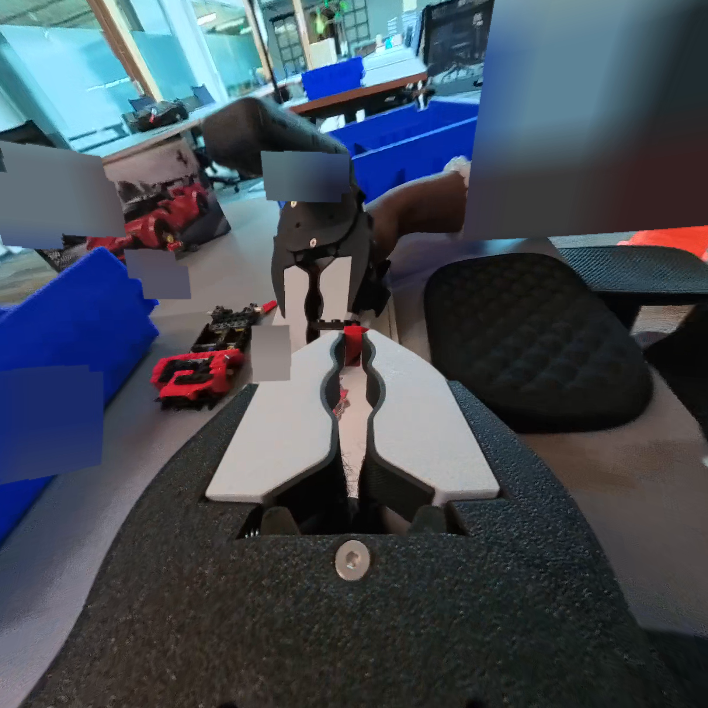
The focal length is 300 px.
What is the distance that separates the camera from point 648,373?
0.170 metres

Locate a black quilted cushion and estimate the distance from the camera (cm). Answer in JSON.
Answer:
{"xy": [536, 341], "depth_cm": 20.1}

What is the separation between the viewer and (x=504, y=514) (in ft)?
0.196

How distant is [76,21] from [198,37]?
5.353ft

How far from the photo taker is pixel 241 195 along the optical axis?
3.338 metres

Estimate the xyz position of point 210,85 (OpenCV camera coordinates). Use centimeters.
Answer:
(-232.4, -435.1, 481.8)

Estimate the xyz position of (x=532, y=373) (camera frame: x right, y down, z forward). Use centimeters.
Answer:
(11.1, 1.2, 18.5)

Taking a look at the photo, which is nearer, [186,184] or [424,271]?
[424,271]

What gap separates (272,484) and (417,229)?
0.286 meters

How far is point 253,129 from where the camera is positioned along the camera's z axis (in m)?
0.149

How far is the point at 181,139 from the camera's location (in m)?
0.454

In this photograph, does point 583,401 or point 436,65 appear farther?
point 436,65

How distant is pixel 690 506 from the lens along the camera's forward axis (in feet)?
0.453

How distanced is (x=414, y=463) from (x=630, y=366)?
7.16 inches

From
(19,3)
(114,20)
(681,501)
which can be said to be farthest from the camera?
(19,3)

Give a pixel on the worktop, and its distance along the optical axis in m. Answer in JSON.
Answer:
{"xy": [237, 276], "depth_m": 0.414}

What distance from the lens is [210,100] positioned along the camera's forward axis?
12.952 ft

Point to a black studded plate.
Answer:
(332,323)

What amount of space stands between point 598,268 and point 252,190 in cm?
386.3

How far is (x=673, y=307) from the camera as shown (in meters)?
0.294
